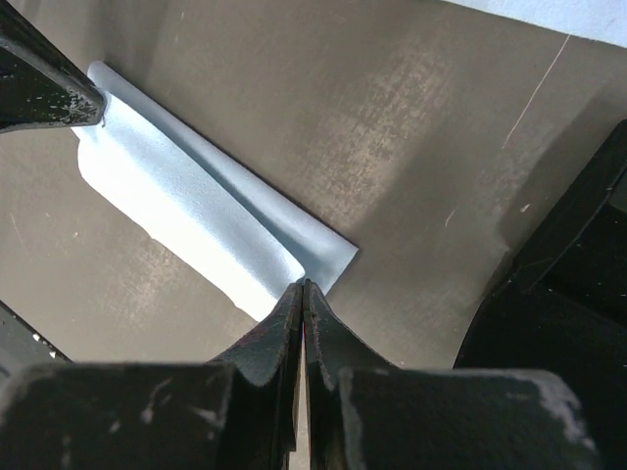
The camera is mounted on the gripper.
does point (604, 67) sit further than 20 centimeters away from the lens
Write 1 for yes and 0 for no.
0
Distance of point (478, 161) from the lens? Tell me briefly.
The camera is 12.7 centimeters from point (478, 161).
Point (488, 207) closer than 9.9 centimeters to the lens? Write 1 for yes and 0 for no.
0
I need to know: is point (274, 90) nearer the camera than point (472, 102) is? Write 1 for yes and 0 for no.
0
